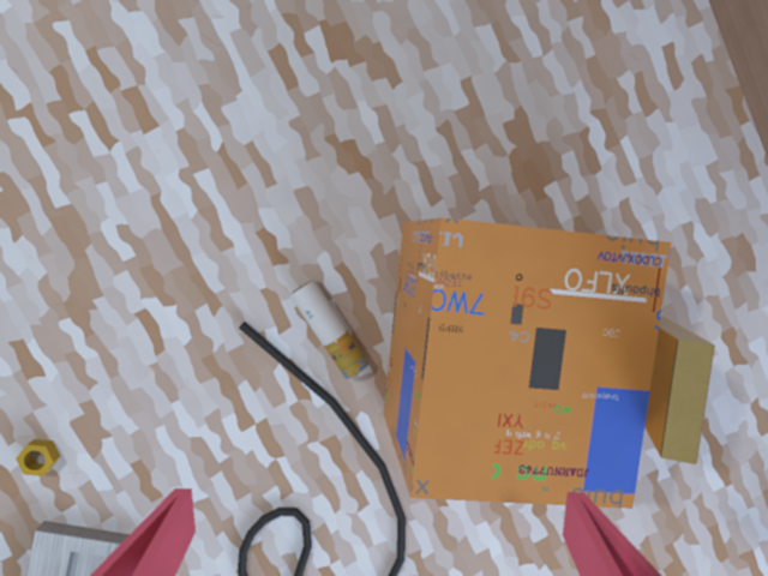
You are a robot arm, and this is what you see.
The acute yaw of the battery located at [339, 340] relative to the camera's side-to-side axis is 57 deg.
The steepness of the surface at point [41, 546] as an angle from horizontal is 0 deg.
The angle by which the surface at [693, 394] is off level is 23 deg.
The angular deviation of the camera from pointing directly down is 8 deg.
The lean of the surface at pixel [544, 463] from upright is 90 deg.
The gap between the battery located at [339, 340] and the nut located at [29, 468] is 17.6cm.
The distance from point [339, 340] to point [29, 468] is 20.6cm.
